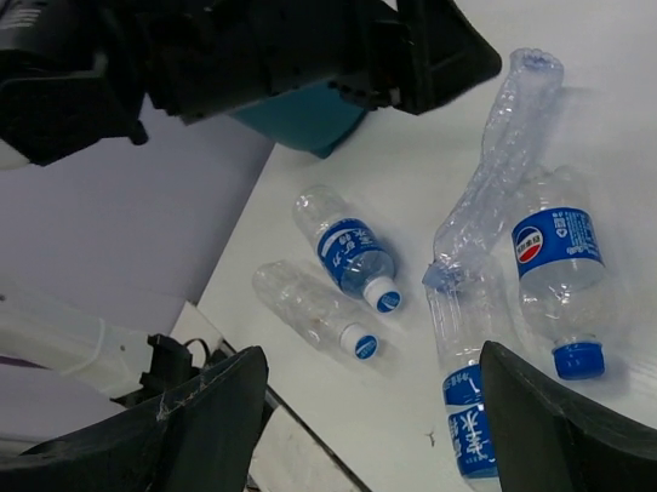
Prompt: Straight-line check: does the label located at (555,234) lie within 300 millimetres of the fingertips?
Response: yes

Prompt: Should the robot shift its gripper right or left to make more space between the gripper and the blue cap located at (580,359)?
Response: left

Prompt: Would the gripper fingertips overshoot the labelled bottle located at (566,292) given a forward move of 60 millimetres?
Response: no

Prompt: In the photo, do the fingertips sit to the right or to the left of the labelled bottle located at (566,292)?
Response: left

